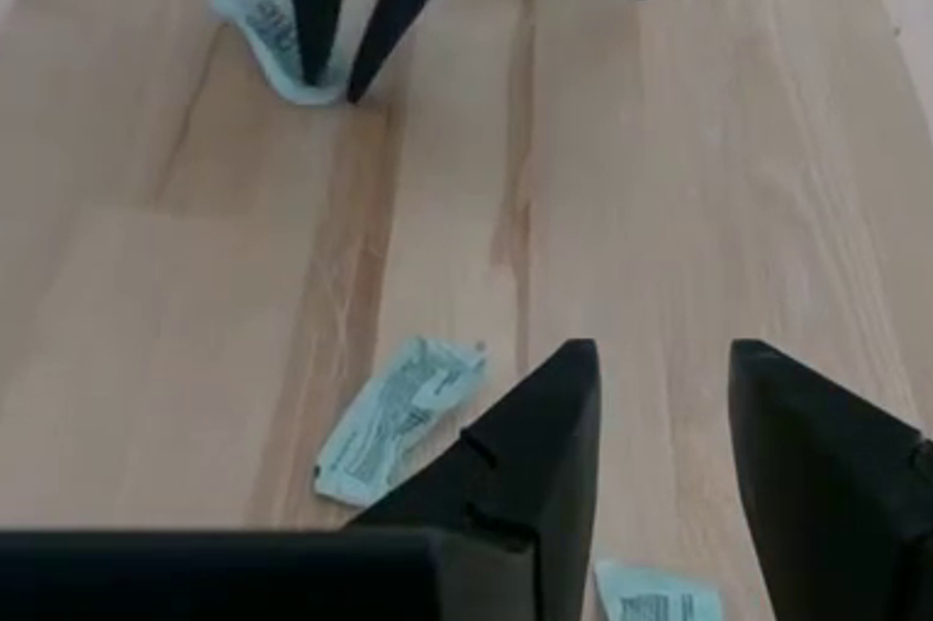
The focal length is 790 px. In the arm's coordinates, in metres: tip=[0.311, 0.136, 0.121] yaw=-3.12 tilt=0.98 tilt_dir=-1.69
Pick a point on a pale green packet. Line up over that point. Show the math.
Pale green packet: pixel (663, 607)
Spot straight below the gripper: (523, 578)
Error right in the picture: about 0.039 m
Error up in the picture: about -0.006 m
Picture right, in the arm's axes = (cos(yaw), sin(yaw)) = (cos(-3.12), sin(-3.12)) = (-1.000, -0.022)
Picture up, in the arm's axes = (-sin(yaw), cos(yaw)) = (0.022, -1.000)
Move = error right * picture right + error up * picture up = 0.039 * (-1.000, -0.022) + (-0.006) * (0.022, -1.000) = (-0.039, 0.005) m
Target = tip + move = (0.311, 0.136) + (-0.039, 0.005) = (0.272, 0.141) m
Length of the move = sqrt((-0.039)^2 + 0.005^2) = 0.039 m
Lined up before the move (within 0.02 m)? 0.039 >= 0.02, so no
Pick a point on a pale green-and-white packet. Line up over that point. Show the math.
Pale green-and-white packet: pixel (429, 378)
Spot straight below the gripper: (523, 578)
Error right in the picture: about -0.032 m
Error up in the picture: about 0.052 m
Picture right, in the arm's axes = (cos(yaw), sin(yaw)) = (cos(-3.12), sin(-3.12)) = (-1.000, -0.022)
Picture up, in the arm's axes = (-sin(yaw), cos(yaw)) = (0.022, -1.000)
Move = error right * picture right + error up * picture up = -0.032 * (-1.000, -0.022) + 0.052 * (0.022, -1.000) = (0.033, -0.051) m
Target = tip + move = (0.311, 0.136) + (0.033, -0.051) = (0.344, 0.085) m
Length of the move = sqrt(0.033^2 + (-0.051)^2) = 0.061 m
Lined up before the move (within 0.02 m)? 0.061 >= 0.02, so no
